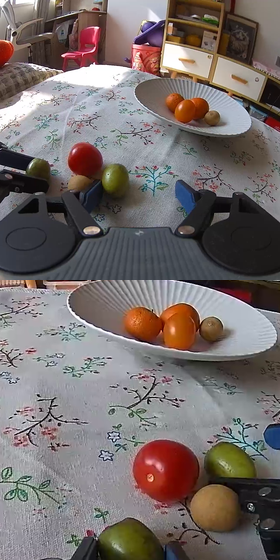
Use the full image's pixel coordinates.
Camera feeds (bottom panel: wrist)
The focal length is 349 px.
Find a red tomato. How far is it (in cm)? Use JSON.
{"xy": [166, 470], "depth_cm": 18.1}
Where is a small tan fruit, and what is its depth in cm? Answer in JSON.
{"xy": [215, 508], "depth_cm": 17.6}
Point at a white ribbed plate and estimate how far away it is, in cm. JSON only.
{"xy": [104, 305], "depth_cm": 33.7}
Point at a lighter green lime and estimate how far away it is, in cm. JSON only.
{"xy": [229, 463], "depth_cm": 19.6}
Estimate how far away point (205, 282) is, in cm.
123.1
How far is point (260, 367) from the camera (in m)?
0.343
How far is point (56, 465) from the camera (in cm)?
20.3
